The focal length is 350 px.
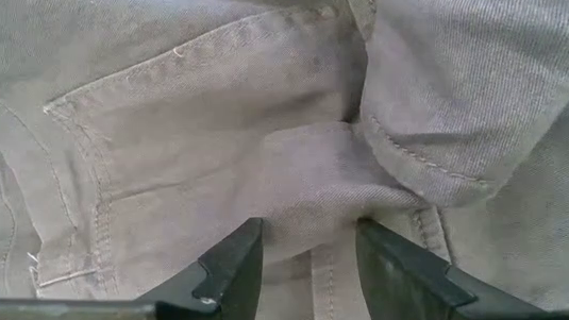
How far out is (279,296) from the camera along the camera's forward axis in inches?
4.85

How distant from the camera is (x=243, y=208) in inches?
4.89

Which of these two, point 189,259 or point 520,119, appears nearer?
point 520,119

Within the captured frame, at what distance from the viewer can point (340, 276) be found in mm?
119

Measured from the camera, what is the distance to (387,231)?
93mm

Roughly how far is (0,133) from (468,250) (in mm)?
201

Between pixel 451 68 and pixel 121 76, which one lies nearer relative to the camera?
pixel 451 68

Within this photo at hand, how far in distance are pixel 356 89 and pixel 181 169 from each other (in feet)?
0.242

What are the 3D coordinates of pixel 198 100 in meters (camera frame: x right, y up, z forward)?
(-0.032, 0.022, 0.127)

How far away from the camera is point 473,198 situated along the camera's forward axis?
0.094 metres

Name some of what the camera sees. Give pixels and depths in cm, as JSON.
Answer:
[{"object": "grey garment", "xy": [313, 187], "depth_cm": 11.3}]

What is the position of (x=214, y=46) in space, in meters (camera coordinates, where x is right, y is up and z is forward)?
(-0.025, 0.040, 0.120)

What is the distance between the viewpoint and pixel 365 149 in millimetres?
118

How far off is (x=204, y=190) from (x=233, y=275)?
7.3 centimetres

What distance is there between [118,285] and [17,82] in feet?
0.325

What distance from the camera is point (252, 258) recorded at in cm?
8.1

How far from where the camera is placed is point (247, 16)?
0.120m

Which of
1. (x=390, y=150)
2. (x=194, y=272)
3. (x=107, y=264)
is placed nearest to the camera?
(x=194, y=272)
